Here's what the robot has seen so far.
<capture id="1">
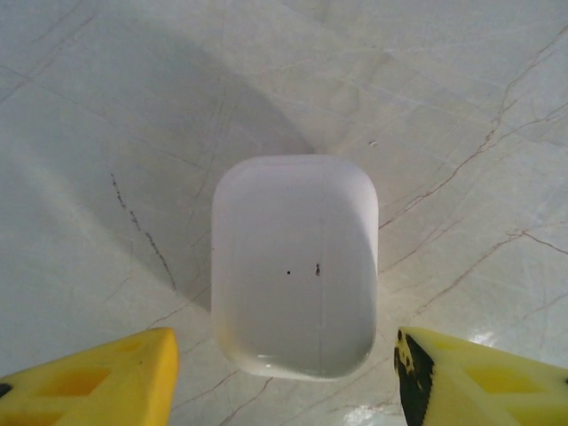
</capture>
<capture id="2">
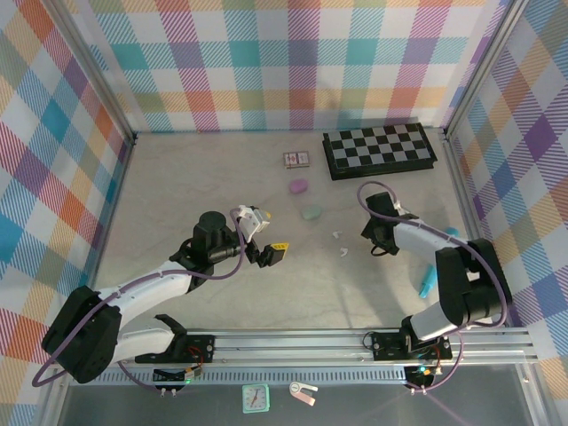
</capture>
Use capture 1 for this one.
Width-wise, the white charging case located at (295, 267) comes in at 3.7 cm.
